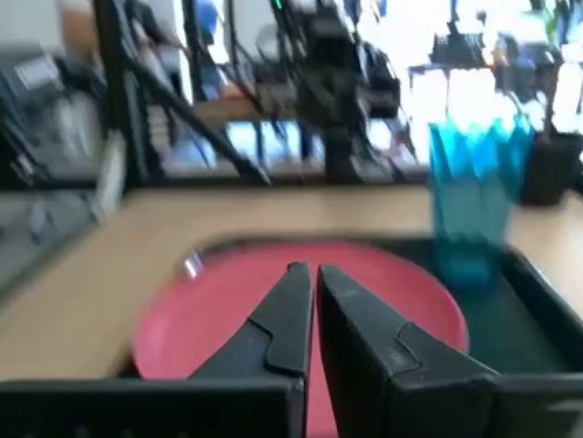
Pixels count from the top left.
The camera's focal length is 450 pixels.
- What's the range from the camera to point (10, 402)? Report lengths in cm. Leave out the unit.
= 3.3
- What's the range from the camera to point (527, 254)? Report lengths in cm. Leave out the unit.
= 52.5
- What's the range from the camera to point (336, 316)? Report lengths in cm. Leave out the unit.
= 8.1
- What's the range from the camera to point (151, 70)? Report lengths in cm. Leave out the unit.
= 74.8
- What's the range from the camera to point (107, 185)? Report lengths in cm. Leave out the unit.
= 74.5
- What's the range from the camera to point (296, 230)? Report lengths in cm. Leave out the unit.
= 61.5
